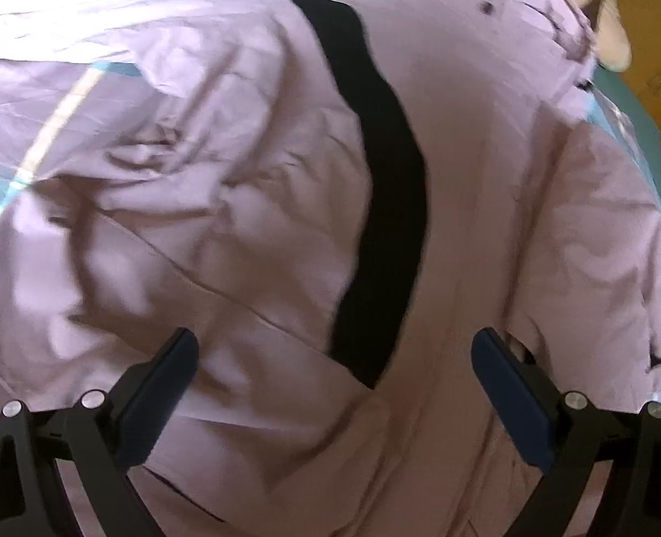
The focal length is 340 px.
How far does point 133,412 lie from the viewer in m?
0.067

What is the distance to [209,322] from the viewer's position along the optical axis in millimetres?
122

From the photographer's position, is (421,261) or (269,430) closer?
(269,430)

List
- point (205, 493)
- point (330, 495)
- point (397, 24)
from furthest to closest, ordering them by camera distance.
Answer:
point (397, 24) > point (330, 495) > point (205, 493)

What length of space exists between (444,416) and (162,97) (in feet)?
0.882

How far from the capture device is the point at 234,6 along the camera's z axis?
0.543ft

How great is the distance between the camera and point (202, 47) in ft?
0.490

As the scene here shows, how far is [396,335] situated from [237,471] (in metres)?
0.106

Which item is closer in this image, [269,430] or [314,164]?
[269,430]

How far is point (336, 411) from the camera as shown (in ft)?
0.458

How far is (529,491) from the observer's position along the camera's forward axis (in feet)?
0.561

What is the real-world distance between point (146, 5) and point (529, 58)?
0.385 meters

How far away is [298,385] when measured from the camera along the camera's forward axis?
132 mm

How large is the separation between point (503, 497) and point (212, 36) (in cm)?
34.9

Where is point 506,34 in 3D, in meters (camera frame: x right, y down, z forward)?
(0.201, -0.259, 0.271)

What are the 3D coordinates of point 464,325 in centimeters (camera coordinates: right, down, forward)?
(8.4, 3.7, 19.8)

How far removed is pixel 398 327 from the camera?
17.6 centimetres

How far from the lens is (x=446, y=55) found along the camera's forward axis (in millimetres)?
256

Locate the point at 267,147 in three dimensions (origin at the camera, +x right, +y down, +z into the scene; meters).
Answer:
(-0.033, -0.062, 0.164)

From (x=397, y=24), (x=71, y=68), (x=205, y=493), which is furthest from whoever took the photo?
(x=397, y=24)

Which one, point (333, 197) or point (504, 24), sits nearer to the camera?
point (333, 197)

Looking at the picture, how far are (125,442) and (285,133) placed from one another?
0.165m

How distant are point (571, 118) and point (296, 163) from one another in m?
0.364
